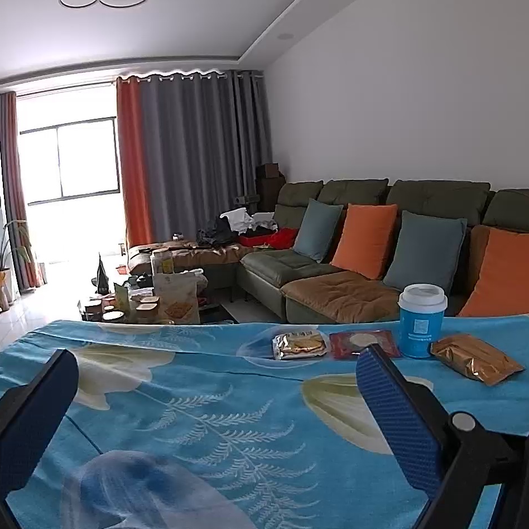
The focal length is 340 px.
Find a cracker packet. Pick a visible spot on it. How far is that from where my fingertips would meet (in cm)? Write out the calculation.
Where the fingertips would meet: pixel (219, 352), depth ≈ 12.9 cm
Cracker packet: pixel (298, 345), depth ≈ 38.0 cm
Forward = object depth - fingertip depth = 38.0 - 12.9 = 25.1 cm
Right of the fingertips ≈ 9.3 cm
Down from the fingertips ≈ 6.4 cm
Straight-line distance = √(forward² + right² + down²) = √(25.1² + 9.3² + 6.4²) = 27.5 cm
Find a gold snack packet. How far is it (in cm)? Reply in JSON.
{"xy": [475, 360], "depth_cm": 26.8}
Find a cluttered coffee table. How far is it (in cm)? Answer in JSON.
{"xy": [156, 299], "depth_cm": 118.0}
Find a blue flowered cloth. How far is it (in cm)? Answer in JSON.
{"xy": [212, 428], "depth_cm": 26.7}
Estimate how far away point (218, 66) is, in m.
3.479
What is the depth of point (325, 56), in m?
2.493
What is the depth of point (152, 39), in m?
2.723
